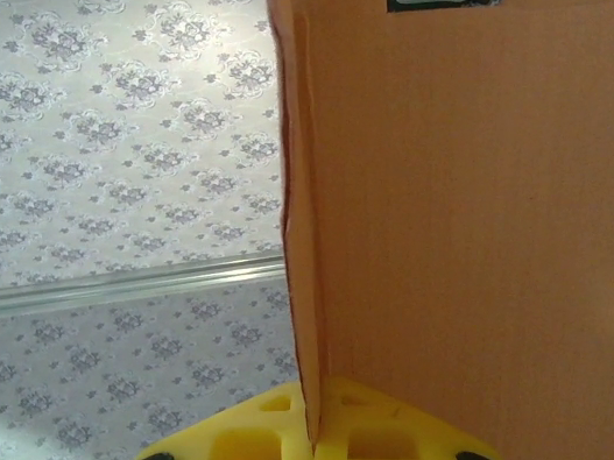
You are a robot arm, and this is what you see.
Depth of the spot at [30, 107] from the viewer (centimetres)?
52.6 cm
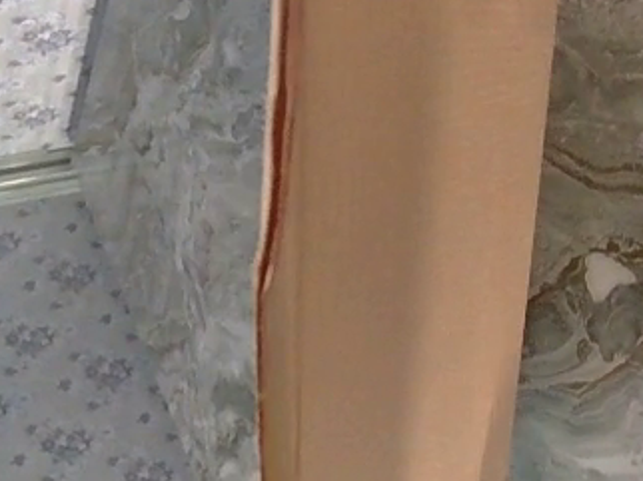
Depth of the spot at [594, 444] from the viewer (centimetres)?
32.0 cm
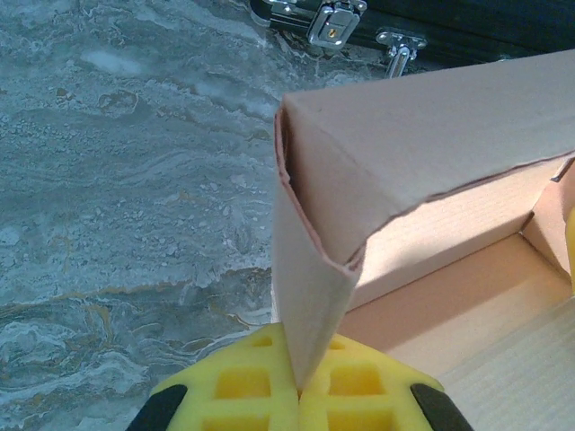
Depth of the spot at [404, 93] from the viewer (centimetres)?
7.2 cm
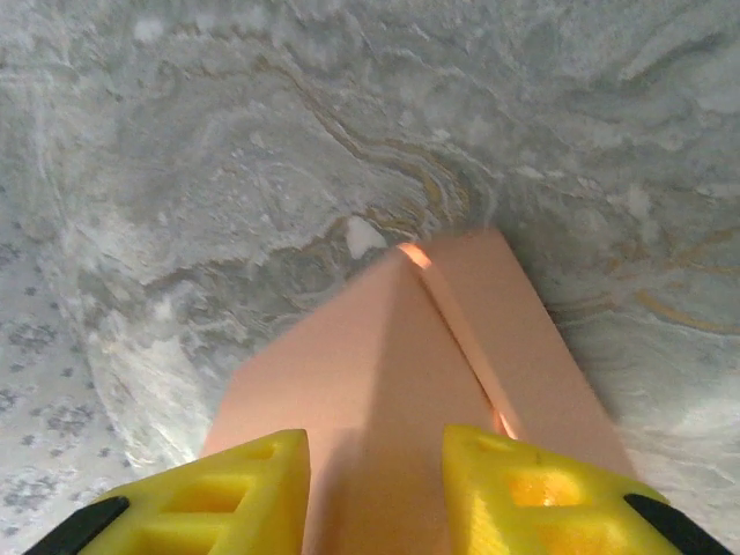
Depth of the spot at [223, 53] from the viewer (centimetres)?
21.5 cm
